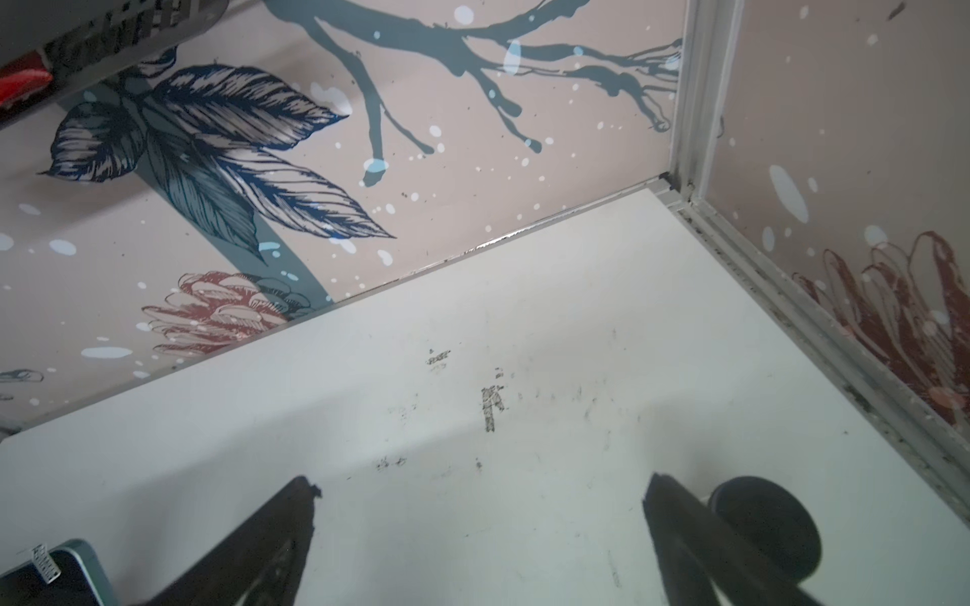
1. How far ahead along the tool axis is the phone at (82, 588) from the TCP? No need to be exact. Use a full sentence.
The forward offset of the phone at (82, 588) from the gripper's fingertips along the gripper's pointing direction is 4 cm.
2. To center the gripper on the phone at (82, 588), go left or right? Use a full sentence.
In the photo, the phone at (82, 588) is found to the left of the gripper.
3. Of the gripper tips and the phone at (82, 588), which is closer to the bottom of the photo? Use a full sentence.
The phone at (82, 588) is closer to the bottom edge than the gripper tips.
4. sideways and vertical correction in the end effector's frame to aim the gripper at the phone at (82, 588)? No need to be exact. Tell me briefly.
You'd move 24 cm to the left and 14 cm down.
